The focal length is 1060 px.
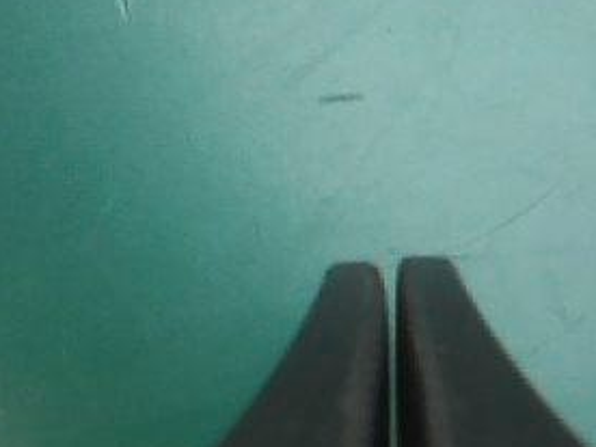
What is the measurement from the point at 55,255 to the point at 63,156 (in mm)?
20

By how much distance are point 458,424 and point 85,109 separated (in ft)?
0.524

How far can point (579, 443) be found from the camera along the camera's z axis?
8.2 centimetres

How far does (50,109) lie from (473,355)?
15.4cm

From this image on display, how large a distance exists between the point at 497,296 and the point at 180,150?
0.239ft

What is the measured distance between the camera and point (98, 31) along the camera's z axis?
0.231m

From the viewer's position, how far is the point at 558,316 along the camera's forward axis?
0.221m

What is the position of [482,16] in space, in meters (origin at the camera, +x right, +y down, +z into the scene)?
(0.040, -0.045, 0.229)

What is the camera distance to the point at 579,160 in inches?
8.81

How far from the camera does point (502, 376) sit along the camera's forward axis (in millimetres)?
92

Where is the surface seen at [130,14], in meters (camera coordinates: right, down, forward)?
(-0.036, -0.045, 0.231)

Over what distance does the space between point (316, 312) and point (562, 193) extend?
5.14 inches

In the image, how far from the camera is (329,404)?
0.089 metres

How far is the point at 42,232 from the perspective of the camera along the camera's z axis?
0.226m

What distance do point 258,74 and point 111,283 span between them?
0.052 m

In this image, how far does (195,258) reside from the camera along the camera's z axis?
0.225 m

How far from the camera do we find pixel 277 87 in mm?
228

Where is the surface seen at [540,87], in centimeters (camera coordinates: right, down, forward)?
(5.2, -2.9, 22.6)
